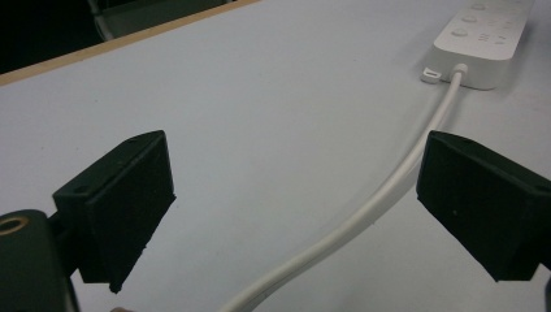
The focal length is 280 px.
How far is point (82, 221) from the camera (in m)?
0.062
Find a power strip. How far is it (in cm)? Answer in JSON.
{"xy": [477, 40], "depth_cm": 27.7}
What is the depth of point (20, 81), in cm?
36.4
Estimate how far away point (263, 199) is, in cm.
19.9
